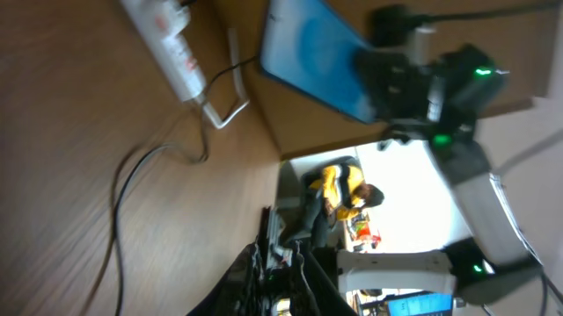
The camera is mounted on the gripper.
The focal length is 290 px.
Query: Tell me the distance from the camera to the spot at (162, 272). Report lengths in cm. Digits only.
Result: 34.7
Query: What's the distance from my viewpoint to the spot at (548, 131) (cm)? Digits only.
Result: 219.5
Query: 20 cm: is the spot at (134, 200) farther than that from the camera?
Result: yes
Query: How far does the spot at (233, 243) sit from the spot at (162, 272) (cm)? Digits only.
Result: 19.3
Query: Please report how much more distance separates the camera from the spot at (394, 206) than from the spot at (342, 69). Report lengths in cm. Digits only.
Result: 245.7
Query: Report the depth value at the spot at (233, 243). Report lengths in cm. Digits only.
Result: 53.1
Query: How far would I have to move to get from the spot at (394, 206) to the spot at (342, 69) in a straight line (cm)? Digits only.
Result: 271.3
